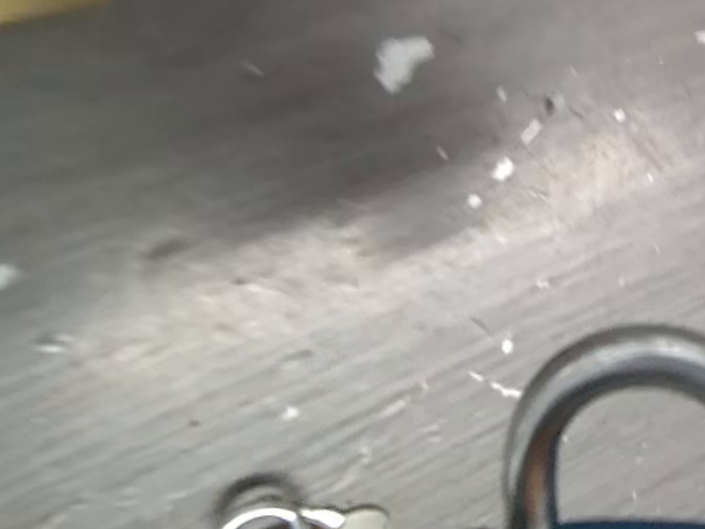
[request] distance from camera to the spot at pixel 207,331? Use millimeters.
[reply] about 154 mm
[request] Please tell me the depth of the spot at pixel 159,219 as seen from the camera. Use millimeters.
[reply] about 144 mm
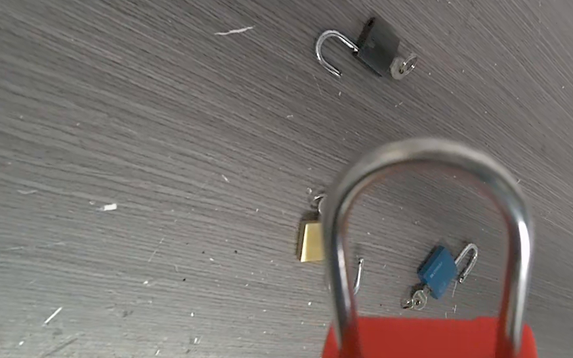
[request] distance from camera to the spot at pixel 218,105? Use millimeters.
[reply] about 296 mm
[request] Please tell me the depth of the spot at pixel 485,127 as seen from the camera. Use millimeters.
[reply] about 416 mm
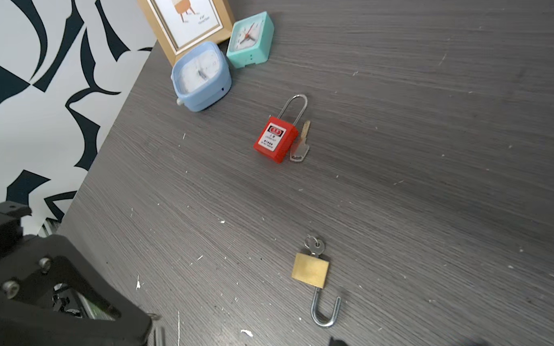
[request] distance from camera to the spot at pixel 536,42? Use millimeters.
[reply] about 308 mm
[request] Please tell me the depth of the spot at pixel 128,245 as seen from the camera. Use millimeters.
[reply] about 424 mm
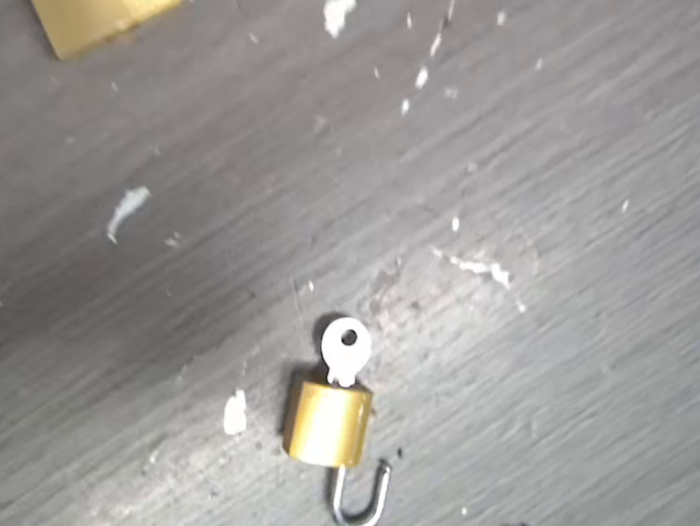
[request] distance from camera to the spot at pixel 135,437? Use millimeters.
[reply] about 163 mm
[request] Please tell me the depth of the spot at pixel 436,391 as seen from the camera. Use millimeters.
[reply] about 189 mm
